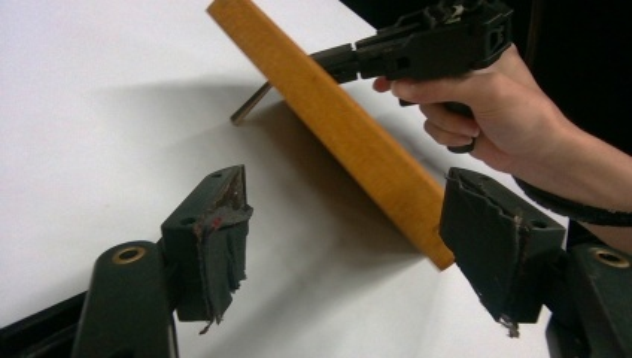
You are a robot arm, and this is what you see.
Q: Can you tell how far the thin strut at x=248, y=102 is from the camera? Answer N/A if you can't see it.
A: That's 22.9 cm.
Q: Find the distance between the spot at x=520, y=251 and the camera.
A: Somewhere near 7.1 cm.
